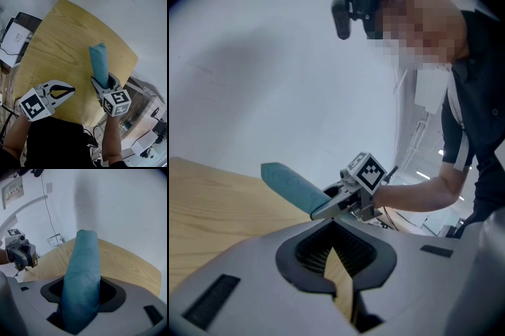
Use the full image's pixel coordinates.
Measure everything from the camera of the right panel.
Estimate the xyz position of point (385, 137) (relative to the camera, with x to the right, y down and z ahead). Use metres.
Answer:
(0.722, -0.448, 1.358)

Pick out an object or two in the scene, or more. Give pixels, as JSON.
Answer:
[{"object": "umbrella", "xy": [293, 185]}]

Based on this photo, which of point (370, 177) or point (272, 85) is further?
point (272, 85)

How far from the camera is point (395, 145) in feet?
7.92

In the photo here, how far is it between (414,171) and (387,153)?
159.83 inches

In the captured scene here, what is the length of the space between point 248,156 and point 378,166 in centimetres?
39.7

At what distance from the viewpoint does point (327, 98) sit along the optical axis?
1.314 ft

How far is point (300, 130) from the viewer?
0.38 meters

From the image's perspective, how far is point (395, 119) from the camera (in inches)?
56.27

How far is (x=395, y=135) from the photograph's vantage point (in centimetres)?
194.2

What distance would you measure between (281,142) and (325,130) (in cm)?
22.9

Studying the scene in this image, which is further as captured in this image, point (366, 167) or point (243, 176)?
point (243, 176)

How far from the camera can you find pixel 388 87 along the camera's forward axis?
0.80 metres

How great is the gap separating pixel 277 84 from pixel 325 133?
11.99 inches

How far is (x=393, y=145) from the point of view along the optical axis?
208.4 centimetres

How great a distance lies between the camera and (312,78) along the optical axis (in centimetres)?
30.7

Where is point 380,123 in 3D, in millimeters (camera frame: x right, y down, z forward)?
(464, -474, 975)

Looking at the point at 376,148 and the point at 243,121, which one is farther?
the point at 376,148
